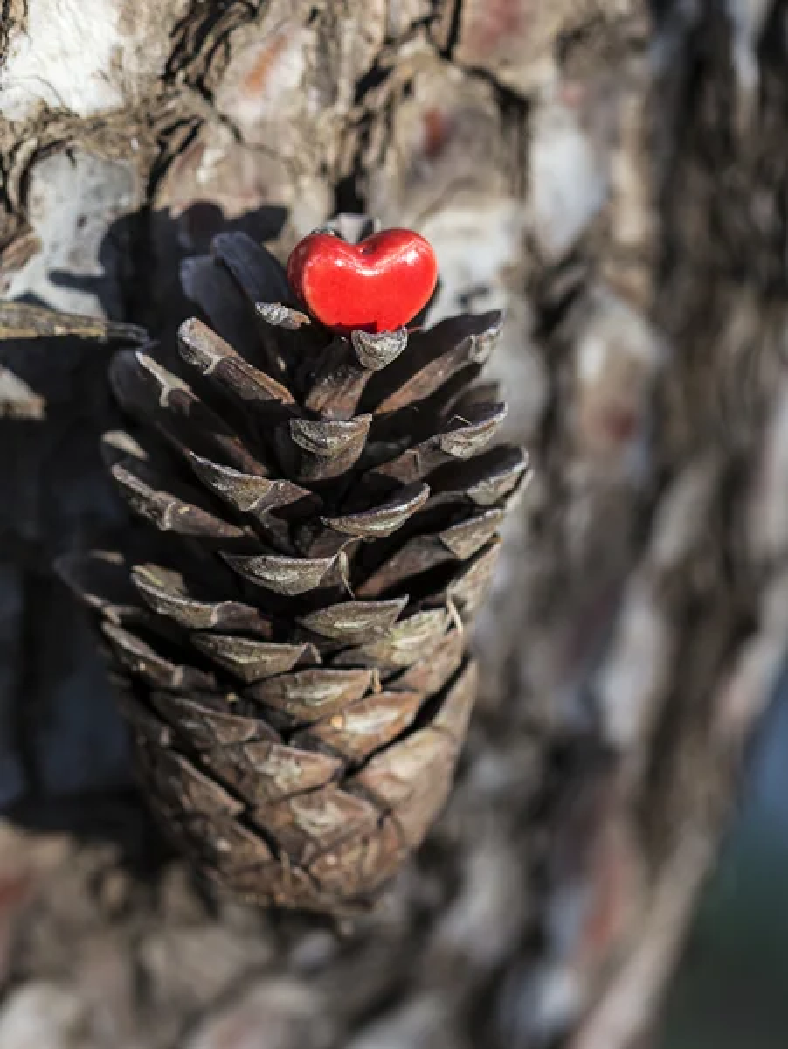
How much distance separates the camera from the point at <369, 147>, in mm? 233 mm.
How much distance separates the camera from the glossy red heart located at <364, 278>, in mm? 185 mm.
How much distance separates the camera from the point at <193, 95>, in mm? 221 mm.
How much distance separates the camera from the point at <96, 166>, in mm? 219 mm.
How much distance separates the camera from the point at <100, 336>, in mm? 217 mm.
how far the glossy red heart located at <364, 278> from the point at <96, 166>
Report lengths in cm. approx 5.3 cm
